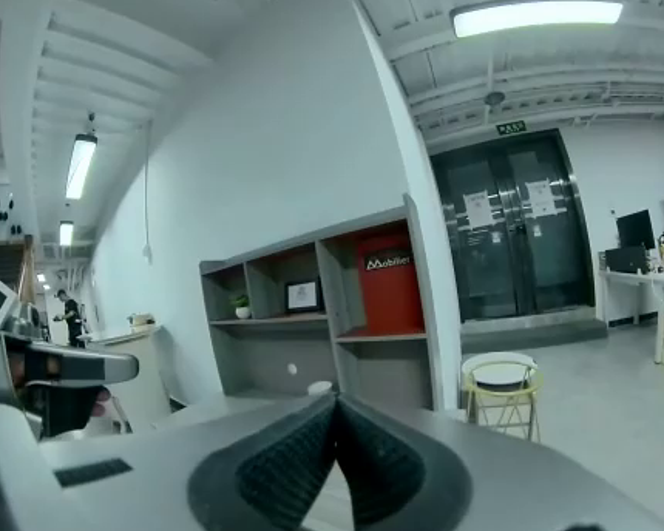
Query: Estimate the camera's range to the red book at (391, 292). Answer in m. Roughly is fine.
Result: 0.63 m.
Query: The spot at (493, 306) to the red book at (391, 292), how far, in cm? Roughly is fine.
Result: 292 cm.
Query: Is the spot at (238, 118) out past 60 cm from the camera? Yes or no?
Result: Yes.
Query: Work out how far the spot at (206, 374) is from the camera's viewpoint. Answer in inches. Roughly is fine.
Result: 49 in.
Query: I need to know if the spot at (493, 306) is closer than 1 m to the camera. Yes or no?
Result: No.
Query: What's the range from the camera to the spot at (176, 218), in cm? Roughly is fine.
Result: 135 cm.
